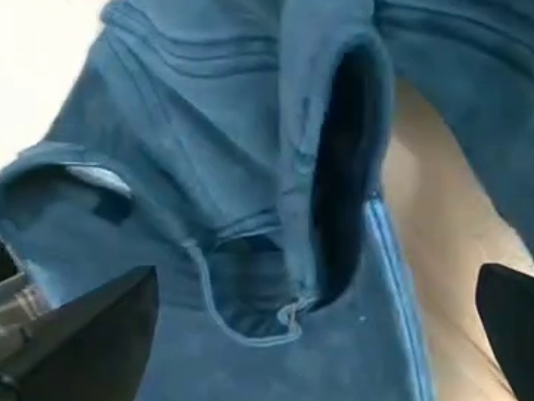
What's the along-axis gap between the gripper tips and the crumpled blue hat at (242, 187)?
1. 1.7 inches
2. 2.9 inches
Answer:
2
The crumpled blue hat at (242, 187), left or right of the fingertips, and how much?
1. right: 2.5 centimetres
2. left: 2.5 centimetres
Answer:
2
